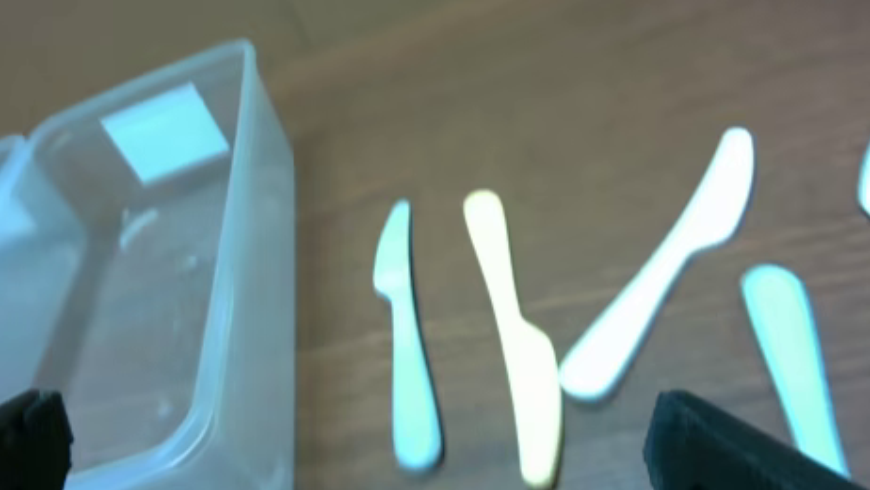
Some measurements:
Distance from the jaw tips to the white label located at [162, 130] along the approach axis?
0.380 m

Along the approach direction, how far must the gripper still advance to reach the cream knife located at [531, 370]?
0.151 m

The white plastic utensil located at [599, 357], left of the hand or right of it?
right

How far is it from the fingertips to the pale blue-white knife located at [415, 404]?
0.206 m

Do you need to move left to be aligned with the white label located at [162, 130]? Write 1 for yes and 0 for no.
1

Which direction, left or right, aligns the end effector with the cream knife located at [531, 370]?
right

